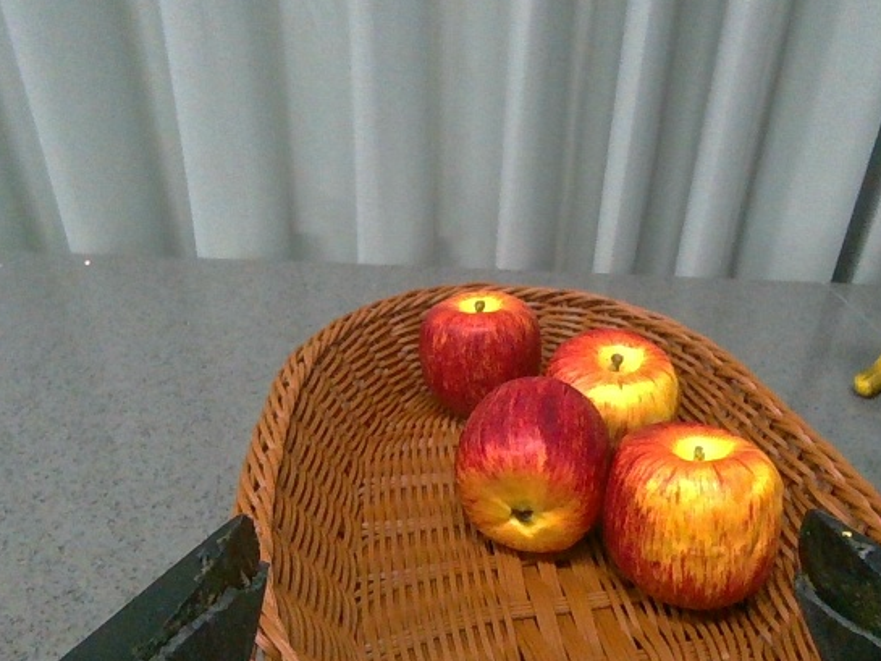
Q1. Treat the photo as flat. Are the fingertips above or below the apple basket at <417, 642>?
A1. The fingertips appear above the apple basket at <417, 642> in the photo.

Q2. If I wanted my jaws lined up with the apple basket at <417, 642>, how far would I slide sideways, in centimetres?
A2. Close to 2.4 cm to the left.

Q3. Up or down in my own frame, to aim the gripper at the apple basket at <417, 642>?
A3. The gripper should go down.

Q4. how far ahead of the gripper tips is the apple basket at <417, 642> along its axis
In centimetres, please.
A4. Approximately 8.6 cm.

